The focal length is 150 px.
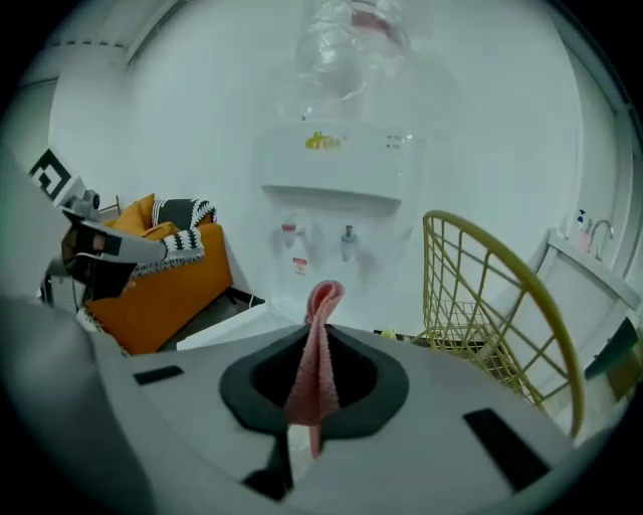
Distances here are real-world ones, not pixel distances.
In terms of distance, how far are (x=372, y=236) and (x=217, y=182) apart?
2.449 ft

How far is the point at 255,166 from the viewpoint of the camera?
245 mm

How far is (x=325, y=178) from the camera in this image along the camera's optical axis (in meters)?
0.219

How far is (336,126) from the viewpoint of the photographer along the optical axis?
0.182m

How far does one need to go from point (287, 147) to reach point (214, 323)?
0.954 m

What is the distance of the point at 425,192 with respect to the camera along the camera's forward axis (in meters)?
0.398

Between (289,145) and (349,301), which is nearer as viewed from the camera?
(289,145)

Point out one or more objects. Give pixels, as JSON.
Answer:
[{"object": "clear bottle", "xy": [347, 45]}, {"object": "pink cloth", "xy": [313, 347]}]

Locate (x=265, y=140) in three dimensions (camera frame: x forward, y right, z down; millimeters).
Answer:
(220, -98, -196)

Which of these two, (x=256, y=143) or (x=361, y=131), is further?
(x=256, y=143)

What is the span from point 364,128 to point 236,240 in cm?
73.6

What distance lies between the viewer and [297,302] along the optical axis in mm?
392

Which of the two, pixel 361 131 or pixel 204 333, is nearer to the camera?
pixel 361 131

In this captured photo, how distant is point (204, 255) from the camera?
0.599m

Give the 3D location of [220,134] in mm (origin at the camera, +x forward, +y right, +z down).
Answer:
(498, -454, -531)

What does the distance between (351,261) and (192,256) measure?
657 millimetres

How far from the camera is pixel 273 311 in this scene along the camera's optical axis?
1.368 ft

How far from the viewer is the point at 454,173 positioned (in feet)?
1.142
